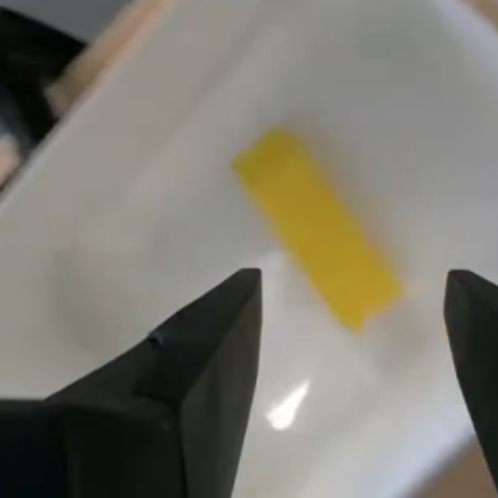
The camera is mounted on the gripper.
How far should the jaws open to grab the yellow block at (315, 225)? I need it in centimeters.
About 2.6 centimeters
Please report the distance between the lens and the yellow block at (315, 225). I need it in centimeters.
About 20.2 centimeters
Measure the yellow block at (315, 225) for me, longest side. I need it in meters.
About 0.078 meters
